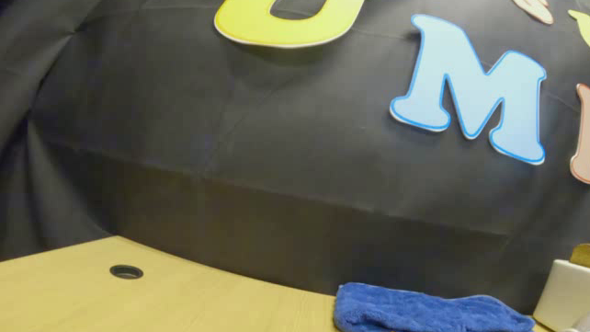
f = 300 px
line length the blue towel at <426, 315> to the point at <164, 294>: 16.3 in
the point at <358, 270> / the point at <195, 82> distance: 21.4 in
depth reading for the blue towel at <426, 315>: 14.6 in
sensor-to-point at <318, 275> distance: 20.5 in
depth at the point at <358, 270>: 20.1 in
